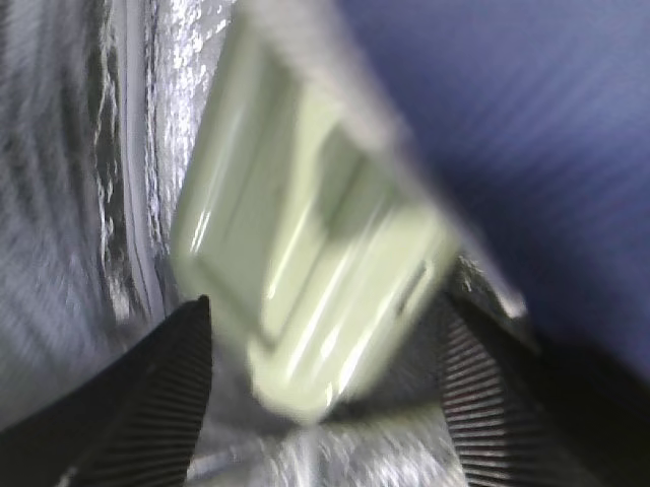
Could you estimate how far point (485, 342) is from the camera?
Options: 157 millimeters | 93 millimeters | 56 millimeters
93 millimeters
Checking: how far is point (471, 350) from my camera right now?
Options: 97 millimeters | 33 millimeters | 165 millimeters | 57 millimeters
97 millimeters
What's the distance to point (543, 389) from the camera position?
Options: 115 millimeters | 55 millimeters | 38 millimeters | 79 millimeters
79 millimeters
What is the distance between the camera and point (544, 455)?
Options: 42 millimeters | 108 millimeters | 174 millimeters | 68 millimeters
68 millimeters
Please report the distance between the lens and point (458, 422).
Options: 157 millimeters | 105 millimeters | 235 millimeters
105 millimeters
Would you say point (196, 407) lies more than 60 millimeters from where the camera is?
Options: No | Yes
Yes
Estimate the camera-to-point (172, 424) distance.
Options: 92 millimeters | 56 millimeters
92 millimeters
